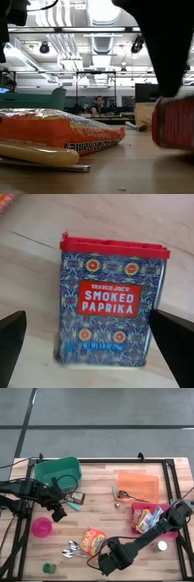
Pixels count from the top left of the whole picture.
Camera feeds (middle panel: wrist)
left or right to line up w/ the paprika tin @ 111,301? right
